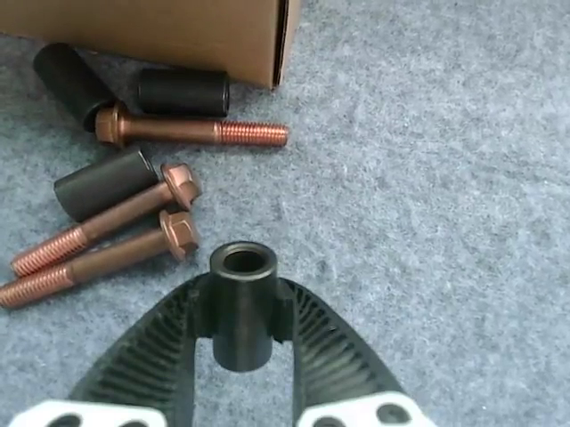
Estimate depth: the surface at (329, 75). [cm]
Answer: 17.8
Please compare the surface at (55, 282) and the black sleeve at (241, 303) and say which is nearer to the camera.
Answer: black sleeve at (241, 303)
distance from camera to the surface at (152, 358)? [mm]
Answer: 89
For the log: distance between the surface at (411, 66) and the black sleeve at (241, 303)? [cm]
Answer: 13.3
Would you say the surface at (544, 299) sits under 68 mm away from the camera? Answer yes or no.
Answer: No
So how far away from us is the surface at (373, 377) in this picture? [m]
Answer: 0.085
